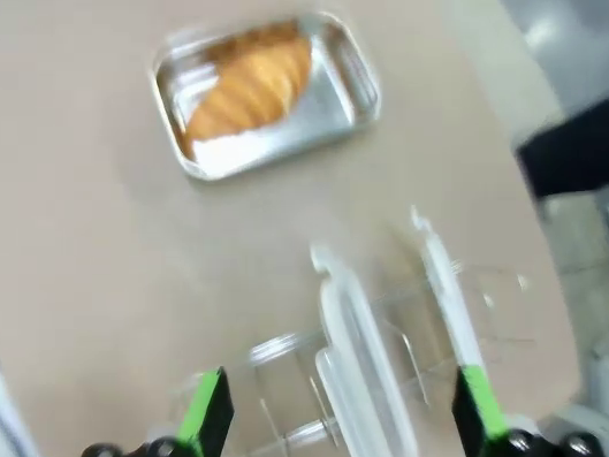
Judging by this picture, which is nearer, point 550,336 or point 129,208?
point 129,208

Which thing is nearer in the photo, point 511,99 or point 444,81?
point 444,81

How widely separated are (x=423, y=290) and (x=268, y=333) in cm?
15.4

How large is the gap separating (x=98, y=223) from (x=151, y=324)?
106 millimetres

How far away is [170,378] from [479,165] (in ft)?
1.237

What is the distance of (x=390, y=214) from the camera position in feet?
1.302

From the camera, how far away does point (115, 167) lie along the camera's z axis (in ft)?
1.203

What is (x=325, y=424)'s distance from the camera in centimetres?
36.5

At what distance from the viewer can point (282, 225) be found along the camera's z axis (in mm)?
381

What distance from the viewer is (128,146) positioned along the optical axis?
37.1 cm

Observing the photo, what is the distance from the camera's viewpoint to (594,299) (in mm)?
1415

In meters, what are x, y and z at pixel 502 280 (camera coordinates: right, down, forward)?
(0.210, 0.053, 0.407)

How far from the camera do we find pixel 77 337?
1.123 ft

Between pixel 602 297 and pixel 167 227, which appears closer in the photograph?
pixel 167 227

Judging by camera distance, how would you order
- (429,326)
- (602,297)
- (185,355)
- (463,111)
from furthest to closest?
(602,297)
(463,111)
(429,326)
(185,355)

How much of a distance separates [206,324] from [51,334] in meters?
0.156

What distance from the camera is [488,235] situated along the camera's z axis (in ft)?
1.346

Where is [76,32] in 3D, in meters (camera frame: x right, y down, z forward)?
(-0.252, -0.218, 0.379)

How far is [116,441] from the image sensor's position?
33.6 centimetres

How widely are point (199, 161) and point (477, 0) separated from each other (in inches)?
68.38

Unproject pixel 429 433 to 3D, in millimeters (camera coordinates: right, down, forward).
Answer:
(128, 208, 378)

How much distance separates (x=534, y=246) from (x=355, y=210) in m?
0.214

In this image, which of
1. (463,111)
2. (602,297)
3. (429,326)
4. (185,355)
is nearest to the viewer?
(185,355)
